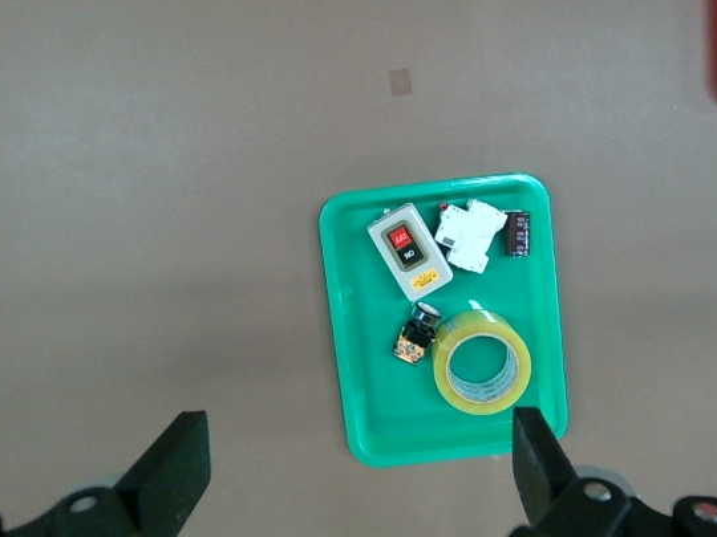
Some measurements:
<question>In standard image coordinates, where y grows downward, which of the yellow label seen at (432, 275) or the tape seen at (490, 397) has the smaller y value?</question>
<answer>The yellow label.</answer>
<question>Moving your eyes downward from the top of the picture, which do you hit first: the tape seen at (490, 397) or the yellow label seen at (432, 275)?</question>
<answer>The yellow label.</answer>
